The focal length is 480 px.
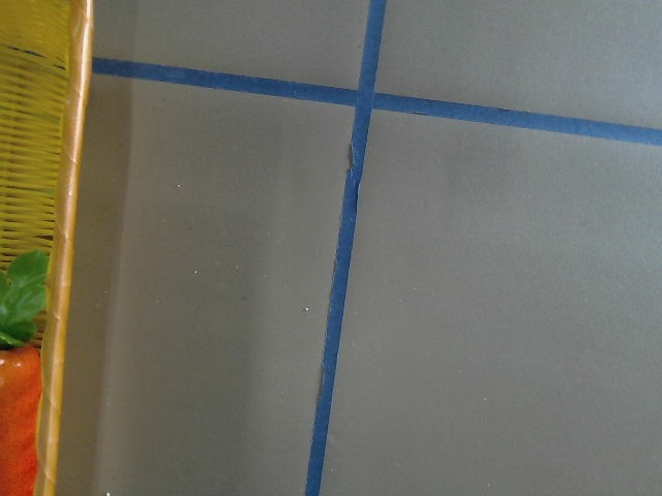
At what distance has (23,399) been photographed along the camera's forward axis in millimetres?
283

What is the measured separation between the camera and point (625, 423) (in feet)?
1.070

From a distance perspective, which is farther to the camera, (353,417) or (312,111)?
(353,417)

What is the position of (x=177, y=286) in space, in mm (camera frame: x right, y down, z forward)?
(-102, 26, 314)

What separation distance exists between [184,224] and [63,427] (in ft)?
0.535

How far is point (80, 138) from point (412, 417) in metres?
0.264

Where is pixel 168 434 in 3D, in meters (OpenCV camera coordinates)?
(-0.112, 0.128, 0.325)

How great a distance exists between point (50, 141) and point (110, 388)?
16.5 centimetres

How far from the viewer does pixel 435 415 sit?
326mm

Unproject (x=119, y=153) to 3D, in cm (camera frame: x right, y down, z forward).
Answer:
(-13.5, -5.9, 30.3)

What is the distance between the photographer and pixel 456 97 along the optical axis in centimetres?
30.1

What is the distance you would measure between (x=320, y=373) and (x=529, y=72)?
0.774 feet

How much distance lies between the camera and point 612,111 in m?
0.303

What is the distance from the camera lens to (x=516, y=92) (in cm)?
30.1

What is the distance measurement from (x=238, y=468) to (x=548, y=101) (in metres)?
0.318

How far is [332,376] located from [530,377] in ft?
0.437

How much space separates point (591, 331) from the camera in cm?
31.9

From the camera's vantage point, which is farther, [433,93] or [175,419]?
[175,419]

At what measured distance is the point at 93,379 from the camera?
0.320 meters

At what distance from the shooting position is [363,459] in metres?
0.329

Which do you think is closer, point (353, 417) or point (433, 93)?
point (433, 93)
